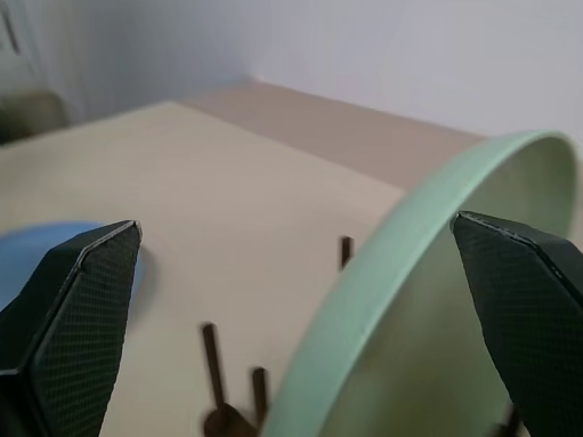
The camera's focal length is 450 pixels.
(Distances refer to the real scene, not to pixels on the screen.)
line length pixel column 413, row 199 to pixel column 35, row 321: 8.1 cm.
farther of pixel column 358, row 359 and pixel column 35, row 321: Pixel column 358, row 359.
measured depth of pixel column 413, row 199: 10.7 cm.
